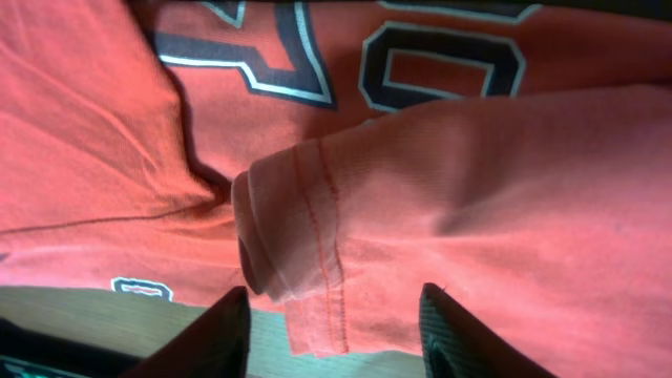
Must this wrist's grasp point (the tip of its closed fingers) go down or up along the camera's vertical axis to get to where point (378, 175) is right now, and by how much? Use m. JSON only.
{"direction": "up", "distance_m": 0.038}

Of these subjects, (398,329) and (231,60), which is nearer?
(231,60)

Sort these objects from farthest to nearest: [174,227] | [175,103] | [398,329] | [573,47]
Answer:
[398,329], [174,227], [175,103], [573,47]

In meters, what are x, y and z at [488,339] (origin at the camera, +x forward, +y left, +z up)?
(0.063, -0.029, -0.028)

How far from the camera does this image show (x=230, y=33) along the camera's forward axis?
0.11 meters

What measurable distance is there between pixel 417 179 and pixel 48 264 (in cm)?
22.9

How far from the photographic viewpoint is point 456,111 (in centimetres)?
9.7

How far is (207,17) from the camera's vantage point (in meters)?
0.11

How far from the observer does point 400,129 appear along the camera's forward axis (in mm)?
99

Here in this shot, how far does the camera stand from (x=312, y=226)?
107 mm

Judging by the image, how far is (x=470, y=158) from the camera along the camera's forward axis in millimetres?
98

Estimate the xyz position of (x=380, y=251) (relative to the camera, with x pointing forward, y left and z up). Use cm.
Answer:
(14.4, -2.0, -2.7)

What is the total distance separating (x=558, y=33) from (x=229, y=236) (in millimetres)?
137

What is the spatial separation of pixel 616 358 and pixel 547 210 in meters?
0.12

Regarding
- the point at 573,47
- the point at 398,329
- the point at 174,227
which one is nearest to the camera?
the point at 573,47

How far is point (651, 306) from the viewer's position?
14.5cm

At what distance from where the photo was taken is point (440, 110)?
0.320 ft

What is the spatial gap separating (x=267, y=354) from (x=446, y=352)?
7.73 inches

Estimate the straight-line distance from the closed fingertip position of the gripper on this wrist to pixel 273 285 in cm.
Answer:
2.9

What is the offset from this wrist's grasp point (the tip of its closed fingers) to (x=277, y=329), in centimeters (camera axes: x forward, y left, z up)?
(12.0, 3.5, -5.5)

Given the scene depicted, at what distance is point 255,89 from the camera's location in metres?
0.12

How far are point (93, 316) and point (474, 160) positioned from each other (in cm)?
28.2

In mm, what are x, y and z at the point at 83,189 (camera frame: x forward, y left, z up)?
(143, 106, -1)

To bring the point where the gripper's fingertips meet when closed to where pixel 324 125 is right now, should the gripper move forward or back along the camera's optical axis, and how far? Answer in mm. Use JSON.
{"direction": "forward", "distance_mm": 28}

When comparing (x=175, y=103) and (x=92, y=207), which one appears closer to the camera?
(x=175, y=103)

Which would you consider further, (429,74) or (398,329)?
(398,329)

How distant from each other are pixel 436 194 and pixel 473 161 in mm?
14
